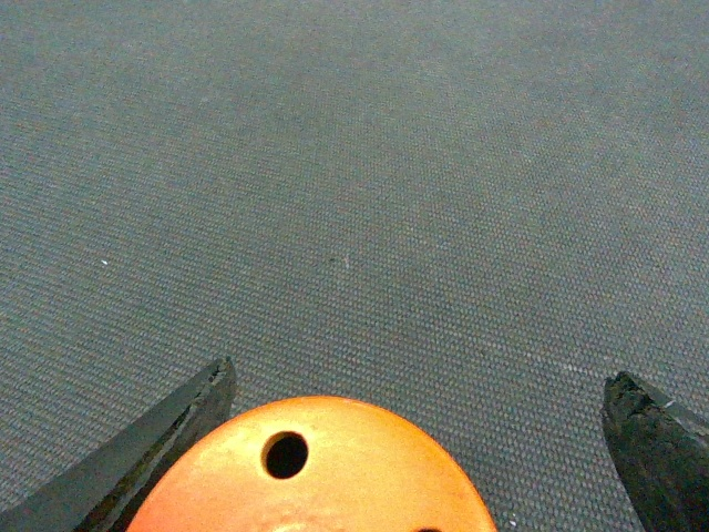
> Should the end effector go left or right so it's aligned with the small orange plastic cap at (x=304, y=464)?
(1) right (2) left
2
